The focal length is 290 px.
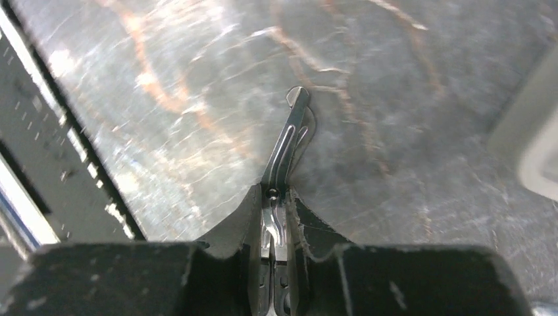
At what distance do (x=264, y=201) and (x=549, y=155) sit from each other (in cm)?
11.9

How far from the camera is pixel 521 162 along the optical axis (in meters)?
0.104

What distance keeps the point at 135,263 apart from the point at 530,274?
0.213 m

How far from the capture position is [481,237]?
0.155 m

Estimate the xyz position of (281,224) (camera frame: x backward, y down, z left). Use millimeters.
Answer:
(-156, 36, -2)

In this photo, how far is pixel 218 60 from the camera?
0.432 ft

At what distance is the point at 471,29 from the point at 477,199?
84 mm

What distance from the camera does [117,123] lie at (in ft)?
0.476

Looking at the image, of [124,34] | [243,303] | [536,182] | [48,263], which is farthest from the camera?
[124,34]

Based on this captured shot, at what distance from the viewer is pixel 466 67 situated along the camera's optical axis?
0.126 meters

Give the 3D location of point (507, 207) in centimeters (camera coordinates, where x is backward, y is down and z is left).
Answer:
(-14.8, 2.6, -12.1)

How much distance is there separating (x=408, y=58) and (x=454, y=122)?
3.9cm

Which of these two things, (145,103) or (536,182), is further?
(145,103)

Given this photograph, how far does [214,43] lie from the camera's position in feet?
0.423

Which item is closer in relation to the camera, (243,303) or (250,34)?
(243,303)

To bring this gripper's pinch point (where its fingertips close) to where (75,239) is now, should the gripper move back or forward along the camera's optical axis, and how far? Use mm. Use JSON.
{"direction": "forward", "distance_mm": 22}

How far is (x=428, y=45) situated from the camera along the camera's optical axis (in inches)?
4.88

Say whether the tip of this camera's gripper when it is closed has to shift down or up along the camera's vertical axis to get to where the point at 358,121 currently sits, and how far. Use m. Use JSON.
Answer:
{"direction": "up", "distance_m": 0.035}

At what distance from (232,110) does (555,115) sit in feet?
0.413

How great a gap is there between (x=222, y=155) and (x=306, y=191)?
4.8 centimetres

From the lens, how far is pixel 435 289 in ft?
0.100

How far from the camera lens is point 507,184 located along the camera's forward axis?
14.4 cm

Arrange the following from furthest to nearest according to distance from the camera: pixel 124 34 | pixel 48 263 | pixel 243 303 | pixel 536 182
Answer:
pixel 124 34 → pixel 536 182 → pixel 243 303 → pixel 48 263

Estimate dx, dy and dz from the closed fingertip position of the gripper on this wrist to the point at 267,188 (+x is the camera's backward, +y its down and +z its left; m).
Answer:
(-0.001, -0.001, 0.004)

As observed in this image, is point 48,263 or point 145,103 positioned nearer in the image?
point 48,263

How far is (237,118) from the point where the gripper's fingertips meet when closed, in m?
0.042

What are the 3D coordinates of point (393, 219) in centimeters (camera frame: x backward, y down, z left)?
(-15.5, 3.3, -6.3)
